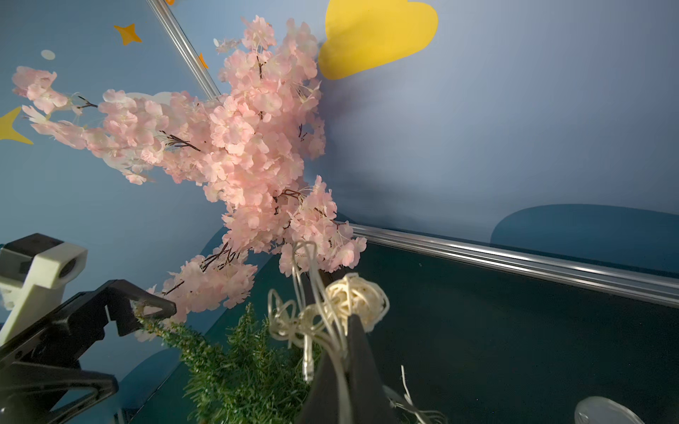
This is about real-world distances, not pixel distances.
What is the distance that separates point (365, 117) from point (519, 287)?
493 millimetres

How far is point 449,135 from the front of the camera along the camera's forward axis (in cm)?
45.4

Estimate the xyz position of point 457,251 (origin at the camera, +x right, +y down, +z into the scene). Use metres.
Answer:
(0.286, 0.119, 0.577)

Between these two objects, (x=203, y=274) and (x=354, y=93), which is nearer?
(x=203, y=274)

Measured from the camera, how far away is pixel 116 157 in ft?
1.135

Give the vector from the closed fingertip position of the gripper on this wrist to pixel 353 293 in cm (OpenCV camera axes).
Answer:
(0.6, -0.9, 1.7)

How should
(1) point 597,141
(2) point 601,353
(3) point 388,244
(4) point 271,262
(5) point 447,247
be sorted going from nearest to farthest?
(1) point 597,141, (2) point 601,353, (5) point 447,247, (3) point 388,244, (4) point 271,262

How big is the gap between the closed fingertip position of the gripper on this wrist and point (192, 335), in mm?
197

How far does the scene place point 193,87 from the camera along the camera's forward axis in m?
0.780

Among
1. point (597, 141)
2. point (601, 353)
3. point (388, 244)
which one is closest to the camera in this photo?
point (597, 141)

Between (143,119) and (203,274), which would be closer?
(143,119)

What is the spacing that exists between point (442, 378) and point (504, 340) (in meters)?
0.141

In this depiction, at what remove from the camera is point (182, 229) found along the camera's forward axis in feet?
2.621

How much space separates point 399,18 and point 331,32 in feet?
0.458

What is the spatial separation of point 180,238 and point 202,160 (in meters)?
0.477

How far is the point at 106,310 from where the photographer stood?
0.287 metres

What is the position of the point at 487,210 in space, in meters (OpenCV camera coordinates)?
(0.309, 0.022, 0.497)

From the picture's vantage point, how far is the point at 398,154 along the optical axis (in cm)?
54.6

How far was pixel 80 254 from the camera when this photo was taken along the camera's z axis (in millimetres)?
234

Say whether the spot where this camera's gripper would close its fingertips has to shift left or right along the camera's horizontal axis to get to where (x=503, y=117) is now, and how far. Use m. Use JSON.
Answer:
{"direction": "right", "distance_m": 0.265}

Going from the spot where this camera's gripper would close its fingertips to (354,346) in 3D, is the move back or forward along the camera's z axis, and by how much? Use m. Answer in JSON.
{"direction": "back", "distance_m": 0.018}

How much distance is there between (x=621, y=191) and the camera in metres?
0.348

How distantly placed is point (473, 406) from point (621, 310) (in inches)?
12.38

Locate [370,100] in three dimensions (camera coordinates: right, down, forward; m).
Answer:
(0.064, -0.195, 0.507)

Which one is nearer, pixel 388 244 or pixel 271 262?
pixel 388 244

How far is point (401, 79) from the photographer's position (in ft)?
1.453

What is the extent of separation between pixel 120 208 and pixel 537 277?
1.082 m
